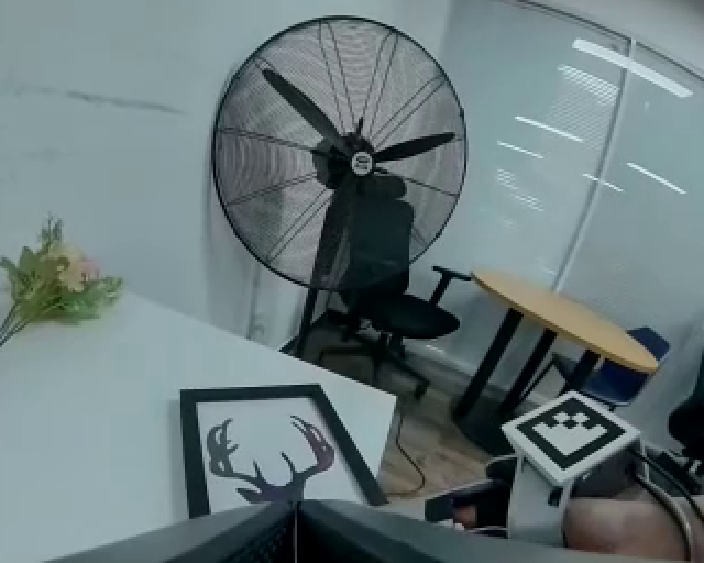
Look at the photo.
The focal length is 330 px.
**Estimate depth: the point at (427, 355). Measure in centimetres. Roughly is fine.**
218 centimetres

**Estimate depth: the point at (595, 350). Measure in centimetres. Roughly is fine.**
106 centimetres

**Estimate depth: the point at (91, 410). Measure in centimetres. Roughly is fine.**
23 centimetres

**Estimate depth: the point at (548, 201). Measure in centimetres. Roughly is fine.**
188 centimetres

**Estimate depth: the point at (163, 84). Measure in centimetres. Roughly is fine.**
55 centimetres

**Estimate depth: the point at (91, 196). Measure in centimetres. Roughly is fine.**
47 centimetres

